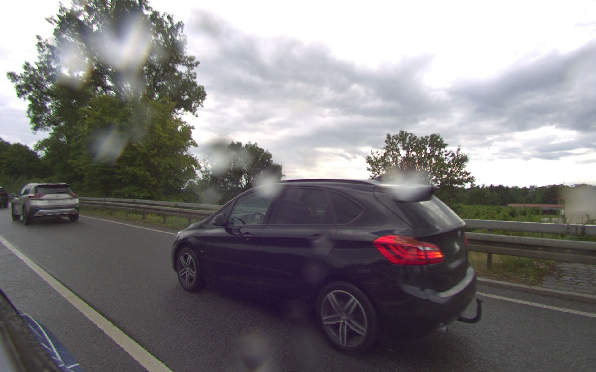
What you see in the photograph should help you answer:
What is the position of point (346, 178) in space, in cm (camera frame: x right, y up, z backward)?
(53, 6, -306)

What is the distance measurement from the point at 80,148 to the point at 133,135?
6.29 m

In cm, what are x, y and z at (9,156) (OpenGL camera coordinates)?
(-4816, 479, -5259)

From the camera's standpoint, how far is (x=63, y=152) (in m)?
31.4

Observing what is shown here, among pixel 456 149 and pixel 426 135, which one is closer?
pixel 426 135

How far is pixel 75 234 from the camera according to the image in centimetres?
1021

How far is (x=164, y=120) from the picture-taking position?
24227 millimetres

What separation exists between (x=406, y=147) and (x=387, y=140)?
6.16ft

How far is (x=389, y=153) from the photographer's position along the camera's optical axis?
28.2m

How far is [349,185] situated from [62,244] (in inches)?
352

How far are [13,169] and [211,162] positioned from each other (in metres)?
33.8

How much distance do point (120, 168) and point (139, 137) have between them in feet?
15.9

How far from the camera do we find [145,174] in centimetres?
2481

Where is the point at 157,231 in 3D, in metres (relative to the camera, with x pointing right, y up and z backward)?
(-4.65, -1.56, -10.61)

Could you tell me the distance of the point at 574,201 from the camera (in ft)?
167

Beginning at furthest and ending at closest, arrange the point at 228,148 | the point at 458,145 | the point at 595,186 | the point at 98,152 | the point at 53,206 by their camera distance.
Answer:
the point at 595,186
the point at 228,148
the point at 458,145
the point at 98,152
the point at 53,206

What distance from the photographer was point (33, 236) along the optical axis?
32.4ft

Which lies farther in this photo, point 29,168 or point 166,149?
point 29,168

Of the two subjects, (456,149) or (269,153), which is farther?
(269,153)

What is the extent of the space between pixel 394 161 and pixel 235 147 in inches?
808

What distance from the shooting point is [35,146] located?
53.8 metres

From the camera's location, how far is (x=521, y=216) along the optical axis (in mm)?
1967

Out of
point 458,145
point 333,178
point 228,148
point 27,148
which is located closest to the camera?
point 333,178
